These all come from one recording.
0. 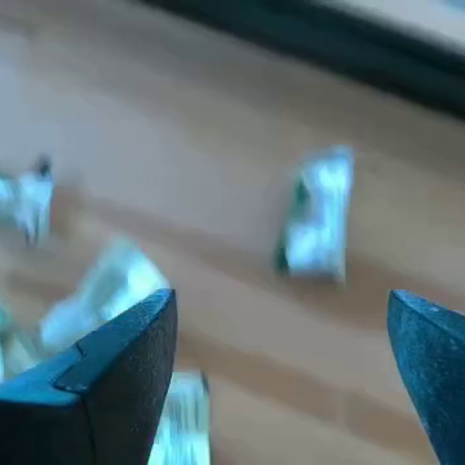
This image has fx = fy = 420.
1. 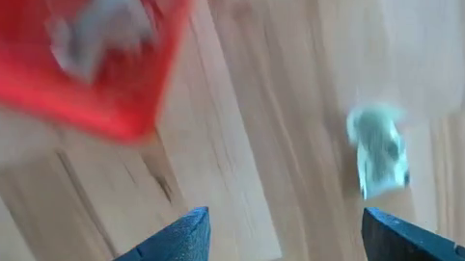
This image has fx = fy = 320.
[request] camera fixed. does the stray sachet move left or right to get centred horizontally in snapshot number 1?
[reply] left
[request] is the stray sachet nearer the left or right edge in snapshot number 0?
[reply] right
